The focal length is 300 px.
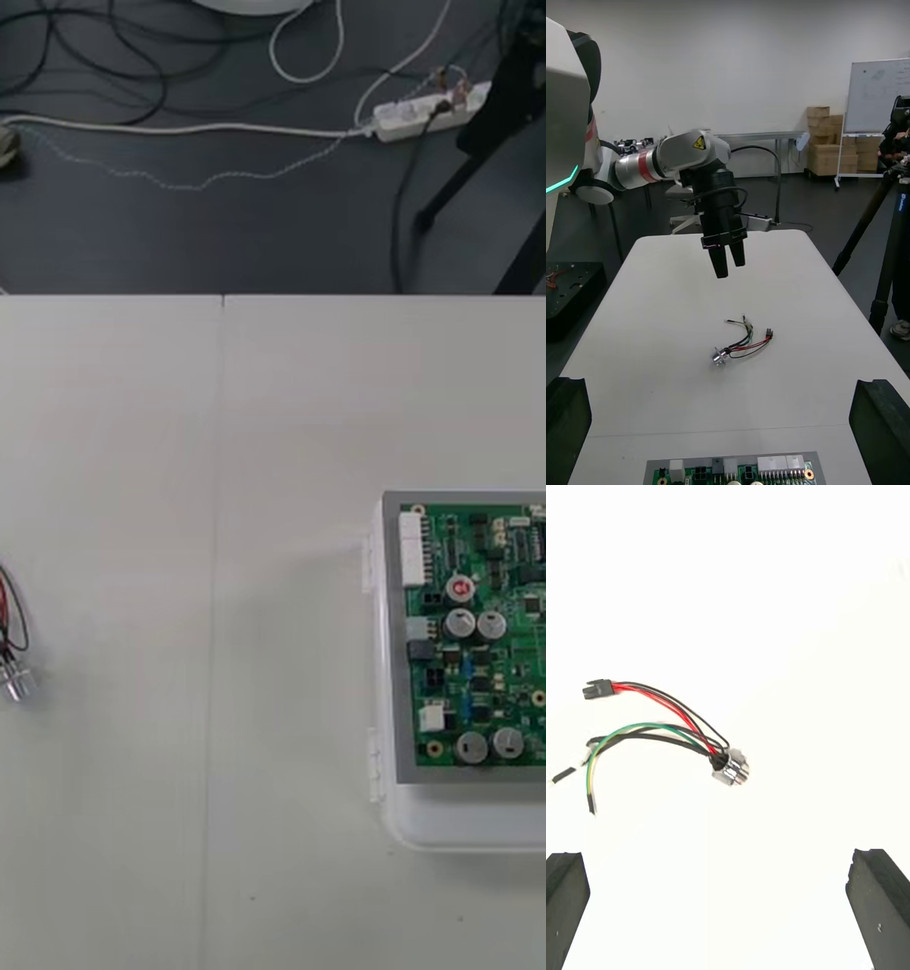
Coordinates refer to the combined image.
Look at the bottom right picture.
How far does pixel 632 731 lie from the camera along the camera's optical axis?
0.903 ft

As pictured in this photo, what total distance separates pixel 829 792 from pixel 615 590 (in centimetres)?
30.6

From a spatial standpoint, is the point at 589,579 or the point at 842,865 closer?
the point at 589,579

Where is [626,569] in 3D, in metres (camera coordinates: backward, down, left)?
(-0.269, -0.142, 0.090)

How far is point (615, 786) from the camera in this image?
279mm

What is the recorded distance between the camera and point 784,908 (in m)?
0.34

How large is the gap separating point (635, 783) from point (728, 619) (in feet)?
0.60

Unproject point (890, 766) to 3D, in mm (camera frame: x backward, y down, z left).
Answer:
(-360, 49, -200)

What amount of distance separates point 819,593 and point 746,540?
94 millimetres

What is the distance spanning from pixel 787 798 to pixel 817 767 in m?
0.05

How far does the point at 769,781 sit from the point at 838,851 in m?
0.13

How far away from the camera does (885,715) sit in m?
0.35

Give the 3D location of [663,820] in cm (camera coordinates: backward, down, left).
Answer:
(-29.3, 9.3, 6.1)

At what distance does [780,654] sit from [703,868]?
0.24m

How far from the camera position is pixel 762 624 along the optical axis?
306mm

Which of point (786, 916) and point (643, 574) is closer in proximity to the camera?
point (643, 574)

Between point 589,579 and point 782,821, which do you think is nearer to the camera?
point 589,579

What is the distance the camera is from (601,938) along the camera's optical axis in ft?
0.93

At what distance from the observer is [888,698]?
35.2 cm

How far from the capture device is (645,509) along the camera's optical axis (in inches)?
10.61

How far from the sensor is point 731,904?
0.32 metres
